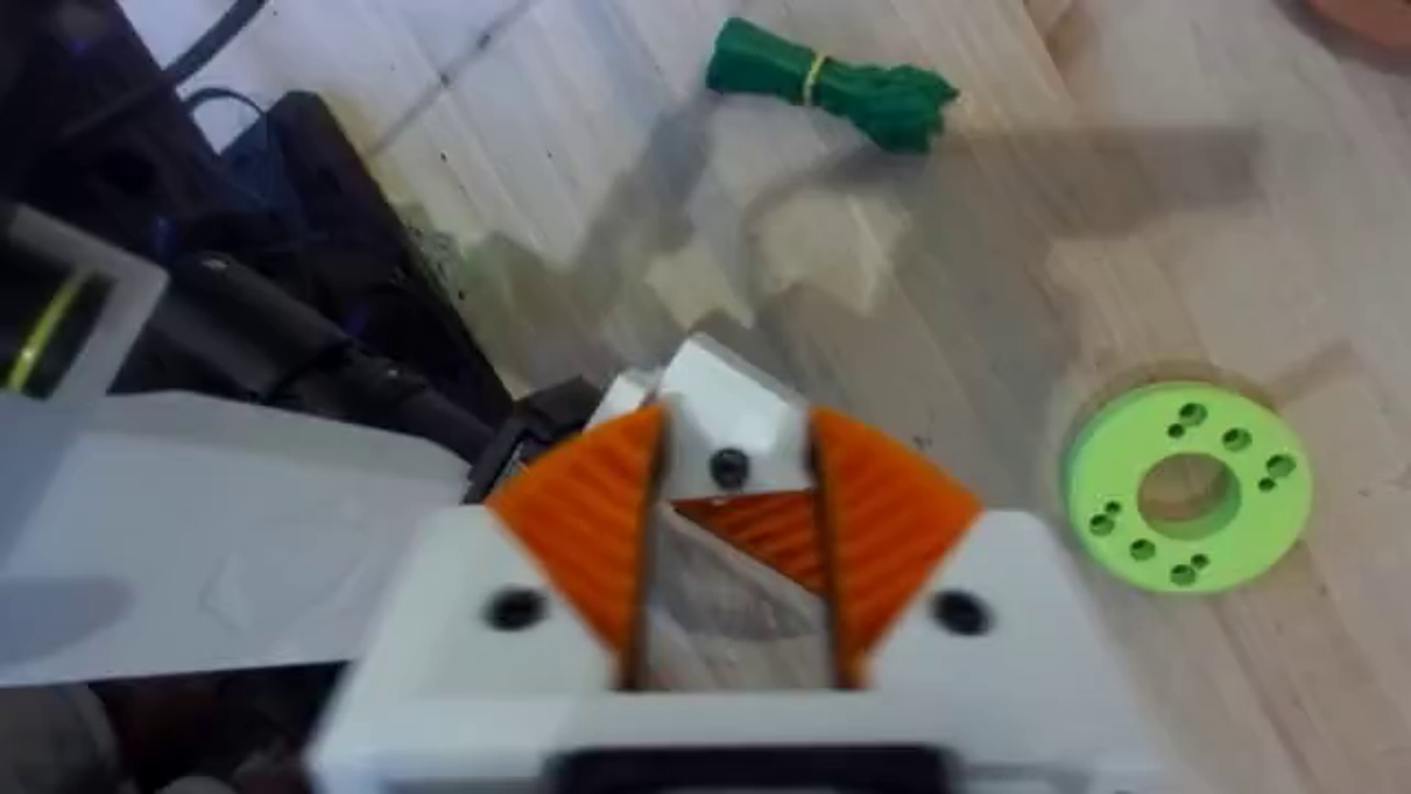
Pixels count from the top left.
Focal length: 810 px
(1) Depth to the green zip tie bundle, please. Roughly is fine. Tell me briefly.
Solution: The camera is 12 inches from the green zip tie bundle.
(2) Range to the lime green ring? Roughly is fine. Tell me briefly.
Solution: 13 inches.
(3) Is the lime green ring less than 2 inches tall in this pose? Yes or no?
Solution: yes
